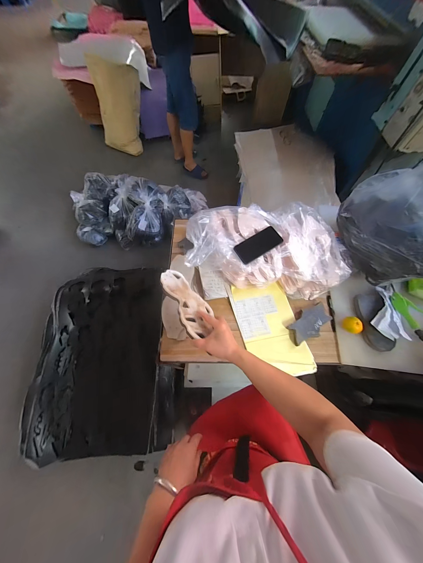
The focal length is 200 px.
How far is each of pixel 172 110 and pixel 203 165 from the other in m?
0.606

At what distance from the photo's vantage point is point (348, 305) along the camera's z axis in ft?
2.354

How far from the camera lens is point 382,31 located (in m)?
1.026

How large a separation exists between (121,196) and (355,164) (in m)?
1.669

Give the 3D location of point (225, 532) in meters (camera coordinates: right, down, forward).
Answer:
(0.015, 0.280, 0.220)

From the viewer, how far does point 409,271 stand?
61.4 cm

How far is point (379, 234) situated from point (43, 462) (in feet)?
5.127

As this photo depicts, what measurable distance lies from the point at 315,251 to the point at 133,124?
2168mm

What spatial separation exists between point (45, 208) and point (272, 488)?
2.258 metres

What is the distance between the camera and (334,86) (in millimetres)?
1399

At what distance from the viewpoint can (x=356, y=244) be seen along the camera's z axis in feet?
2.255

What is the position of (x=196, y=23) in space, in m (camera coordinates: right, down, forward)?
(-0.114, -2.029, 1.555)

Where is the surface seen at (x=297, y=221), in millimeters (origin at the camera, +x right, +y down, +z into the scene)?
(315, -219, 724)

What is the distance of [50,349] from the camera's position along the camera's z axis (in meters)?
0.994

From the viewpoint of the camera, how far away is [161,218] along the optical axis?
5.003 feet

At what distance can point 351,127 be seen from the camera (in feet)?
4.242

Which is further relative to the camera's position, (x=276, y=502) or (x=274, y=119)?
(x=274, y=119)

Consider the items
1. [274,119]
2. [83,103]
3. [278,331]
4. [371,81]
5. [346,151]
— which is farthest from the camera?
[274,119]

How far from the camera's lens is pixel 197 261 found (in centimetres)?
63.9

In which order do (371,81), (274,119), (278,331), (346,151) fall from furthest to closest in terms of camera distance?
(274,119) > (346,151) > (371,81) > (278,331)

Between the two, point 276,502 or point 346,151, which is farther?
point 346,151

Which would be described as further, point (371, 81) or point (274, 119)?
point (274, 119)

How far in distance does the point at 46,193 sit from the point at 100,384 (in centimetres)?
173.3
